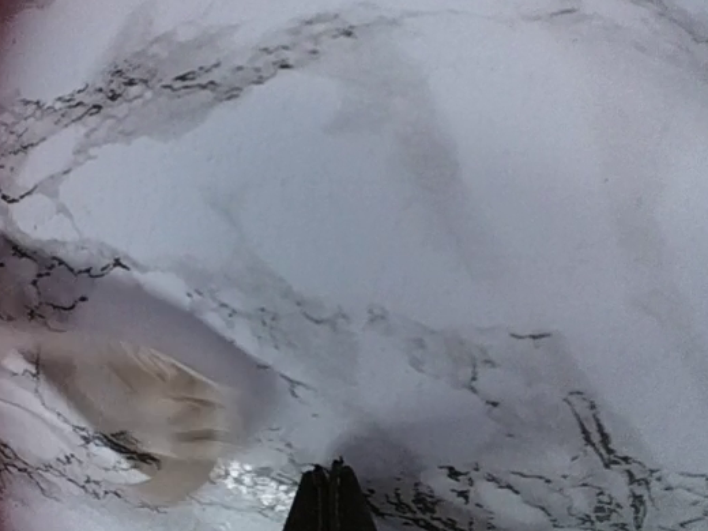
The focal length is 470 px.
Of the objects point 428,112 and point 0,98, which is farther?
point 0,98

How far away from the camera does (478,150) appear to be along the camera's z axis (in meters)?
0.089

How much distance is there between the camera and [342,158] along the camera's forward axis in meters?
0.094

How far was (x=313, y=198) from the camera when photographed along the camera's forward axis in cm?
9.6

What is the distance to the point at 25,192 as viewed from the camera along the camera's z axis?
0.111 metres

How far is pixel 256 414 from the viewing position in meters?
0.100

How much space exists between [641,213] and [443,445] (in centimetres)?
6.3

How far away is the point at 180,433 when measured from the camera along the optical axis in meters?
0.104

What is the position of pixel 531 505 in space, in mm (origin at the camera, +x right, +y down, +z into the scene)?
(39, 52, 89)

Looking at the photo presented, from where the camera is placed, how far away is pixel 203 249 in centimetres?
10.0

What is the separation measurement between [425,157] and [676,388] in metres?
0.073

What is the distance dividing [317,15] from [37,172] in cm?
8.8

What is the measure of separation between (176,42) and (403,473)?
11.3 cm

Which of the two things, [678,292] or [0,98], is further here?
[0,98]

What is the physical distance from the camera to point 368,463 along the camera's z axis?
0.095 m

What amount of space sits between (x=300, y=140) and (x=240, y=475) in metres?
0.078

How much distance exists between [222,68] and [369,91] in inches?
1.38

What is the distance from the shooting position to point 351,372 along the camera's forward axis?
95 millimetres

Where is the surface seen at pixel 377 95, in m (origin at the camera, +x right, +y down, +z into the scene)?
(0.005, -0.035, 0.092)

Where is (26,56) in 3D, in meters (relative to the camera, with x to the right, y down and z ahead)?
(-0.101, -0.065, 0.111)

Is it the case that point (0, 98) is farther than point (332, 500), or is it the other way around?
point (0, 98)
